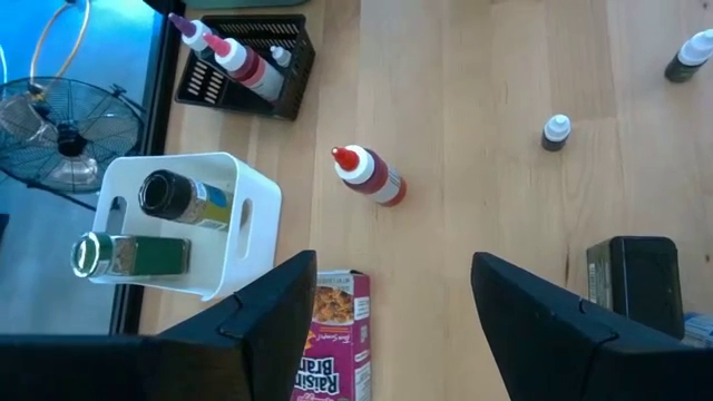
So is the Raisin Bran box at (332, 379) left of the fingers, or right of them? Left
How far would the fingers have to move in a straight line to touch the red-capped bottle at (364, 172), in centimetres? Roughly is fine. 17 centimetres
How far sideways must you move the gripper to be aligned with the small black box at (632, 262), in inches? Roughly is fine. 6 inches to the right
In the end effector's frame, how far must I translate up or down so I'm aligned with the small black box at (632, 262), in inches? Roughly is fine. 2 inches down
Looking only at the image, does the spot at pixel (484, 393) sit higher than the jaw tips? No
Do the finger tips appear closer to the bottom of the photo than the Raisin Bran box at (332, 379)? No
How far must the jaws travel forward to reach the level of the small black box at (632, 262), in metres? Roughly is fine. 0.09 metres
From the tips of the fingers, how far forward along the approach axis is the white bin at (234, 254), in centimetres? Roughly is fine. 20 centimetres
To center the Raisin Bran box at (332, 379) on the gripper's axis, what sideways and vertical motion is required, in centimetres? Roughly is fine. 3 centimetres to the left; 19 centimetres down
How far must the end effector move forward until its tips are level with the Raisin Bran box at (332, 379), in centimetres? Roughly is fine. 14 centimetres
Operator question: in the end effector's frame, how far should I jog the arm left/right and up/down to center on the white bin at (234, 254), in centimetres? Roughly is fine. 13 centimetres to the left; 10 centimetres down
